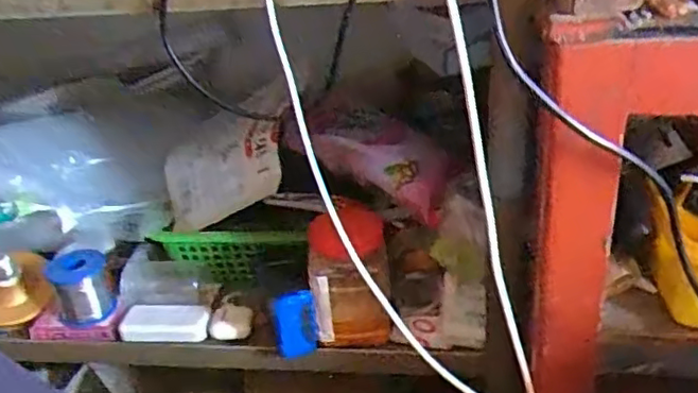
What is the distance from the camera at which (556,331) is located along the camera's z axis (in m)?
0.51

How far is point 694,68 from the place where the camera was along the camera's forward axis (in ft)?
1.32

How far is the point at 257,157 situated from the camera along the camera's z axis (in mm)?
690

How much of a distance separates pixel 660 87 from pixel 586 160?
63mm

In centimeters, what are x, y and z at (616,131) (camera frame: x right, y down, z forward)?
(17.1, -4.2, 43.0)

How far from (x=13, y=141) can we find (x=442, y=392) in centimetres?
60.1

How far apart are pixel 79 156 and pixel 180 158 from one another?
120mm

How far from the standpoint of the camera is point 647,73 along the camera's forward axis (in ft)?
1.34

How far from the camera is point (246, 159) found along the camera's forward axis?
69.8cm

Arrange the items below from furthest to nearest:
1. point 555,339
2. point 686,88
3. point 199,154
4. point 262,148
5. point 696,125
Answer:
point 199,154 → point 262,148 → point 696,125 → point 555,339 → point 686,88

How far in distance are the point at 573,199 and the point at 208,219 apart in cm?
41.2

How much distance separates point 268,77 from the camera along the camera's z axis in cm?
98.2

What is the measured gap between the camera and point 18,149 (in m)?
0.78

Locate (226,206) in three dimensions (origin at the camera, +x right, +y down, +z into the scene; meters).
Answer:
(-0.130, 0.011, 0.716)

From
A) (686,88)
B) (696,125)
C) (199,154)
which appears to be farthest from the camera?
(199,154)

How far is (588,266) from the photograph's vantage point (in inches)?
18.97

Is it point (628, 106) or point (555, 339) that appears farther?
point (555, 339)

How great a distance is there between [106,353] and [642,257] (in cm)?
54.0

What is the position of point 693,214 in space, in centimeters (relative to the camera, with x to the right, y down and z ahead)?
(27.9, 1.4, 54.8)

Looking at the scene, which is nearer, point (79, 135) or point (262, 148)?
point (262, 148)

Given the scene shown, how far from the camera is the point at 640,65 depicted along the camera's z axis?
1.338 feet

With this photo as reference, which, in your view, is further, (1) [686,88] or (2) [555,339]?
(2) [555,339]

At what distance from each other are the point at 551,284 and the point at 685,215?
145 millimetres
